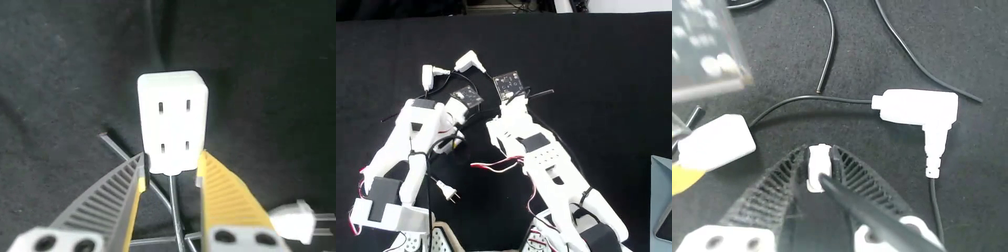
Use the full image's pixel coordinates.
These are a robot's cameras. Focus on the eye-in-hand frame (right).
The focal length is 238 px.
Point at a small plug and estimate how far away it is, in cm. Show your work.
Location: (817, 169)
Opposite edges: (808, 168), (831, 168)
Size in pixels = 831 - 808 = 23 px
Physical size: about 1.2 cm
Distance from the camera = focal length * physical size / size in pixels = 238 * 1.2 / 23 = 12.4 cm
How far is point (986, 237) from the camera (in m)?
0.163
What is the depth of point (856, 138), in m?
0.185
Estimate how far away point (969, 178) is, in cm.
17.2
